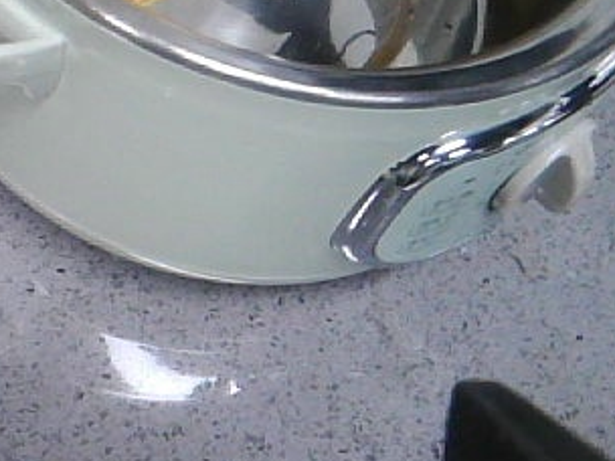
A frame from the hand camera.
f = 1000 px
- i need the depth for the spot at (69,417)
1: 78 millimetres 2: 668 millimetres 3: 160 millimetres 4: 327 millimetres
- 4
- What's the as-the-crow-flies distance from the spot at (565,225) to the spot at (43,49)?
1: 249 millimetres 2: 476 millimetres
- 1
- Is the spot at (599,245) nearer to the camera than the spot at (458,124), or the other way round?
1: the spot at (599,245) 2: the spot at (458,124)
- 2
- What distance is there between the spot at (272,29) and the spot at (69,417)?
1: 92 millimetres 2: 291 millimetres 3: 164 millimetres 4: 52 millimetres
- 3
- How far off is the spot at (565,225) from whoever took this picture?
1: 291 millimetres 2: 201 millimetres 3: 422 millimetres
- 3
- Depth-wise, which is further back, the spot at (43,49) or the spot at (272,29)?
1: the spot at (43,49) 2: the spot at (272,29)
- 2
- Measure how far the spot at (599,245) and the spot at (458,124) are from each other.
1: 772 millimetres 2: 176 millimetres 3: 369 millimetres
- 2
